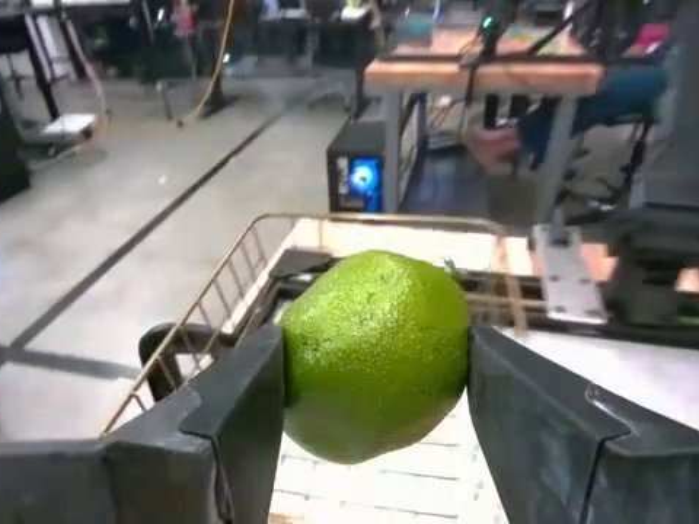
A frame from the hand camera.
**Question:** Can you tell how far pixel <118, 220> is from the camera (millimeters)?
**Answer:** Pixel <118, 220> sits about 2512 millimeters away.

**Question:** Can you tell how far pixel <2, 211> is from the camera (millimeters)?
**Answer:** Pixel <2, 211> sits about 2633 millimeters away.

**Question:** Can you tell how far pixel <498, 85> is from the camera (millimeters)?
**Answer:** Pixel <498, 85> sits about 1540 millimeters away.

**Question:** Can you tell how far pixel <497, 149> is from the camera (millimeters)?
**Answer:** Pixel <497, 149> sits about 2348 millimeters away.

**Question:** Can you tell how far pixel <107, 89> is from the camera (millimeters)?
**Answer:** Pixel <107, 89> sits about 4630 millimeters away.

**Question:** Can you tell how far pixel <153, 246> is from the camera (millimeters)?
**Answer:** Pixel <153, 246> sits about 2260 millimeters away.

